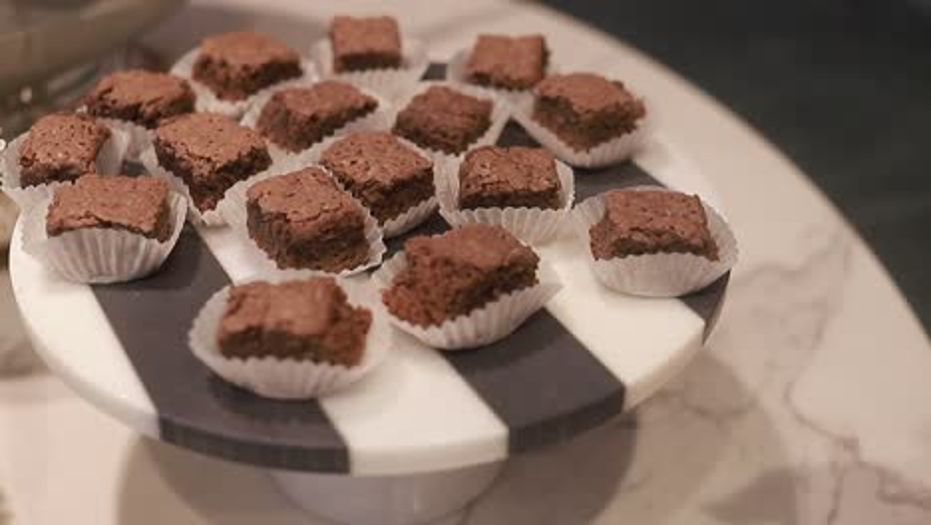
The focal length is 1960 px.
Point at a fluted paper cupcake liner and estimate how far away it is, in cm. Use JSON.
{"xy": [289, 368], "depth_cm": 69.0}
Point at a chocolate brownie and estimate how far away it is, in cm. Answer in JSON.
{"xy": [458, 273], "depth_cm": 72.1}
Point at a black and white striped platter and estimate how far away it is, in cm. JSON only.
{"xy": [404, 390], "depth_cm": 70.7}
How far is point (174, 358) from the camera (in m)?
0.713
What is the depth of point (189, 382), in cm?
70.4
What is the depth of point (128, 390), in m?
0.698
